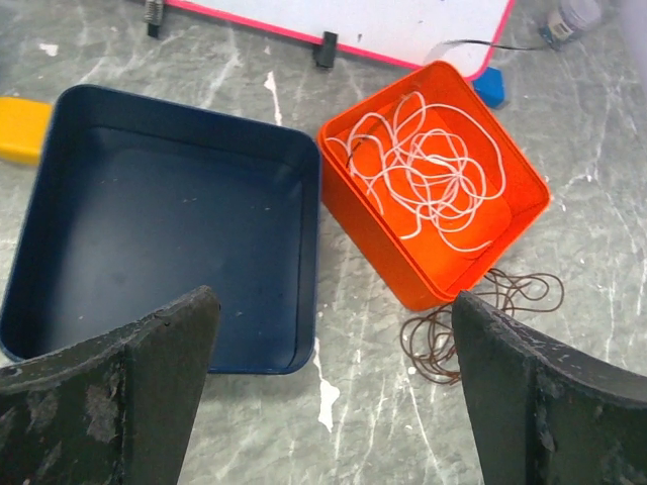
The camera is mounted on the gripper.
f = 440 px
- Say left or right: where is the gripper relative to the blue eraser in the picture?
- Left.
- For the dark blue tray located at x=175, y=206 to end up horizontally centred in the image, which way sideways does it need to move?
- Right.
- Along the camera's depth axis, is the blue eraser farther or closer than the yellow cap located at x=11, y=118?
- Farther.
